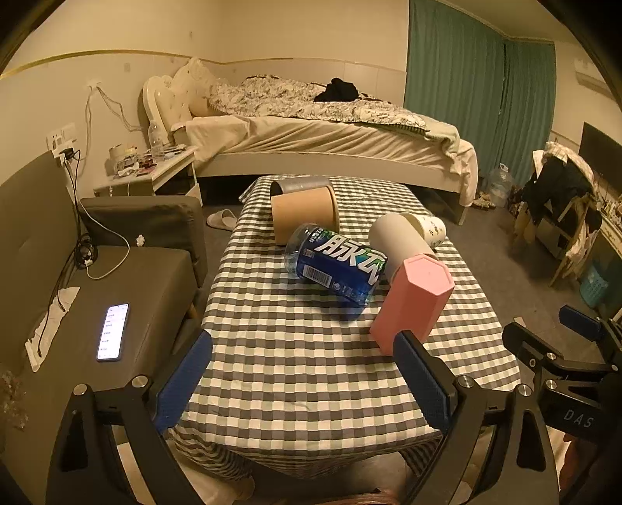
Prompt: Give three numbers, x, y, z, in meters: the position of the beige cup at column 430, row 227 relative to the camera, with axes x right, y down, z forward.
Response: (0.193, -0.058, 0.319)

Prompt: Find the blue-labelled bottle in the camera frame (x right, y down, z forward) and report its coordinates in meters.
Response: (0.044, 0.000, 0.247)

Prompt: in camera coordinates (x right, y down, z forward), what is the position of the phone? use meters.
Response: (-0.436, 0.194, 0.382)

